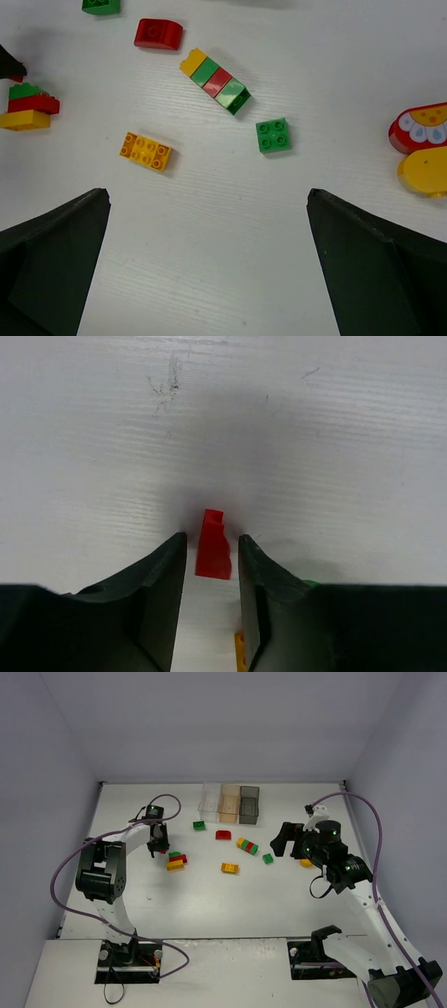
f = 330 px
What's the distance between the gripper's fingertips and the red rounded brick at x=433, y=125? Roughly is fine.
It measures 25 centimeters.
